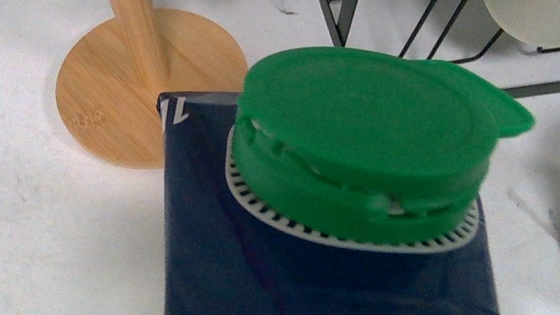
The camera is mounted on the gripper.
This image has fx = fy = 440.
Before I do anything, I need to know how wide the green cap is. (Unit: centimetres) Just the number.
Answer: 3.6
Along the viewing direction, how far away is the green cap (centimetres)? Just the number.
Answer: 6.0
